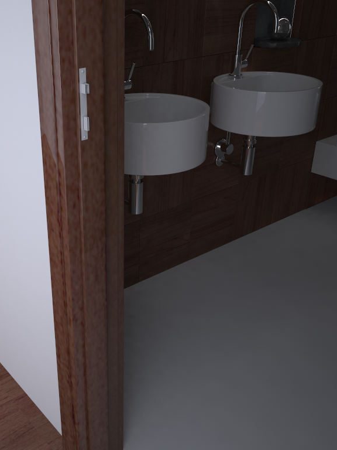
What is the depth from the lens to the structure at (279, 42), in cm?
233.5
